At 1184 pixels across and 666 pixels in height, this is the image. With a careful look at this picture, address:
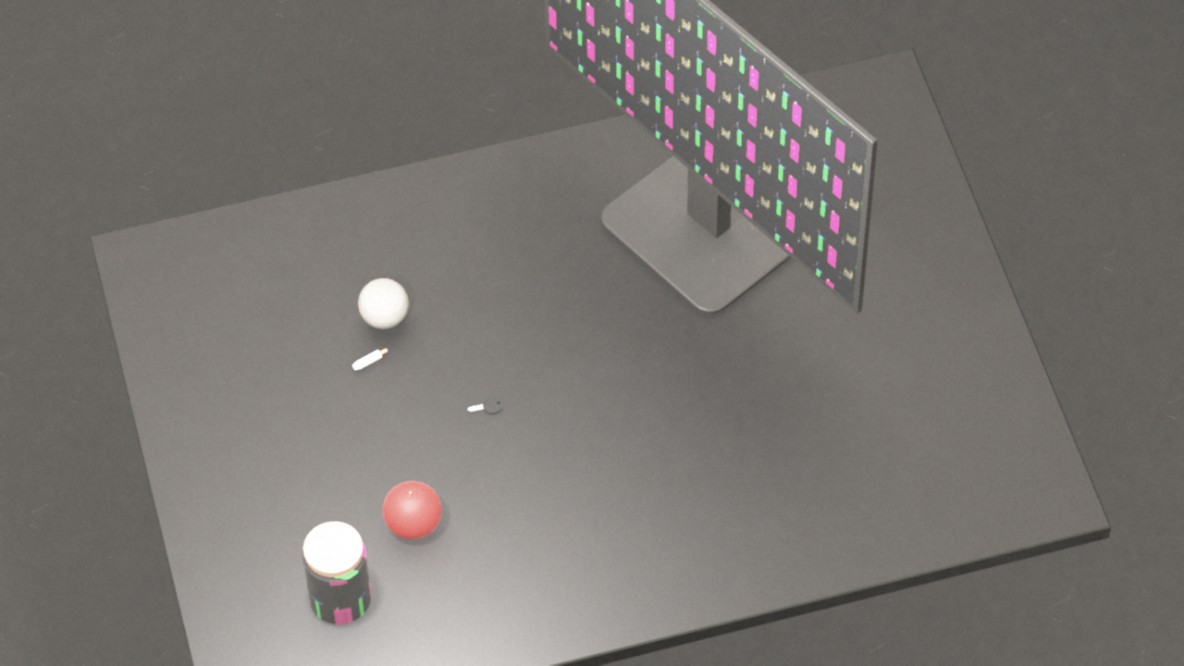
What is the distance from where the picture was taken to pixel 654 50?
4337 mm

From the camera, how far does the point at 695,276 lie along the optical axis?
4.52m

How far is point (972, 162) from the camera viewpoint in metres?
5.72

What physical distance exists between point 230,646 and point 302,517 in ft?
0.64

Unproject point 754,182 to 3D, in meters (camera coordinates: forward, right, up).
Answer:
(4.342, 0.200, 0.186)

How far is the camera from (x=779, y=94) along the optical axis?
4151mm

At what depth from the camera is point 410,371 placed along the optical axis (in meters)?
4.45

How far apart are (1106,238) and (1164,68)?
362mm

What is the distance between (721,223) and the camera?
4531 mm

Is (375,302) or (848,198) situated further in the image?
(375,302)

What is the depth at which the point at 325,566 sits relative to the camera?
163.41 inches

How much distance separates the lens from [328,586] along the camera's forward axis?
4172mm

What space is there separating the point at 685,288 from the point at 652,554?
15.34 inches

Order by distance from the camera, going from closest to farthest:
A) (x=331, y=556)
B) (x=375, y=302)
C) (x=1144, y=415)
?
(x=331, y=556)
(x=375, y=302)
(x=1144, y=415)

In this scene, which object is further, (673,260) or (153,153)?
(153,153)

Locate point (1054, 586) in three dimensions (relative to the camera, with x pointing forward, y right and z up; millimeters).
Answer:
(5283, 694, -381)

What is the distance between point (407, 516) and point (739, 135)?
0.62 m

